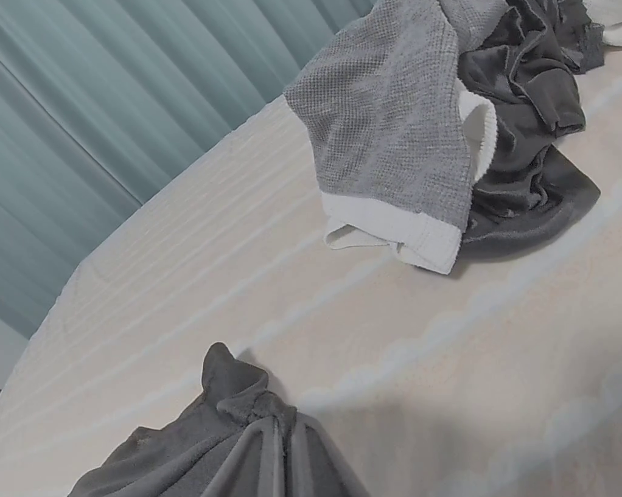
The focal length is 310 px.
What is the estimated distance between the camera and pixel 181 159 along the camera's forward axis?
139.4 centimetres

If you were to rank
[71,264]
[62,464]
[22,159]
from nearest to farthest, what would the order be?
[62,464] → [22,159] → [71,264]

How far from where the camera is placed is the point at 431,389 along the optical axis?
0.477 ft

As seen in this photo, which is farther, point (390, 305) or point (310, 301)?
point (310, 301)

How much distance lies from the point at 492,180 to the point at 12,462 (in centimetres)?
75.1

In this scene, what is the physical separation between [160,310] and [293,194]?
227 mm

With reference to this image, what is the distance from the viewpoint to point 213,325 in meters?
0.29

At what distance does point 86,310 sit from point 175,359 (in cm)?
50.5

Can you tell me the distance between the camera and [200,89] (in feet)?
4.08

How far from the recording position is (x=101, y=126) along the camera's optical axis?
122.3 cm

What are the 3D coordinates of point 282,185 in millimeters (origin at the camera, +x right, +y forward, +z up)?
(-37, 422, 86)

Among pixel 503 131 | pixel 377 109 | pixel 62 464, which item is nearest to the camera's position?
pixel 503 131

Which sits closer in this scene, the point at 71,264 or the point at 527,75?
the point at 527,75

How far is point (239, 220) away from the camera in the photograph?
0.43 m

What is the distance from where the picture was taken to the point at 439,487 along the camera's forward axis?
111 millimetres

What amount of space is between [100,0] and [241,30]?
63.0cm

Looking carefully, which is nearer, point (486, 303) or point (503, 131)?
point (486, 303)

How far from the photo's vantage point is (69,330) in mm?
596

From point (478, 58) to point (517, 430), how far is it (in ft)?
0.76

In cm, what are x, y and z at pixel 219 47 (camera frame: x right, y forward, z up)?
(-36.8, 116.6, 85.3)

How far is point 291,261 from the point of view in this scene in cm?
28.7

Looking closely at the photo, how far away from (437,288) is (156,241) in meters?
0.58

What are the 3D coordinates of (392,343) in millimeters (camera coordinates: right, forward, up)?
(48, 176, -54)
